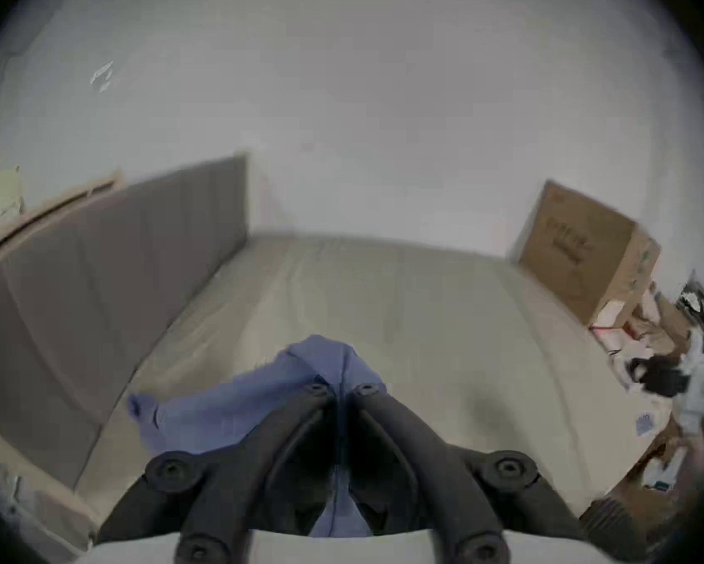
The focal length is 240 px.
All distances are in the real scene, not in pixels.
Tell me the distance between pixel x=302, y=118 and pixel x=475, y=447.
118.1 centimeters.
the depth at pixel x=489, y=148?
88.5 centimeters.
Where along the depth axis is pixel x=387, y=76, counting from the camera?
72.8 centimeters.
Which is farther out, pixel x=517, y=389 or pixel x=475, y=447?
Pixel x=517, y=389.
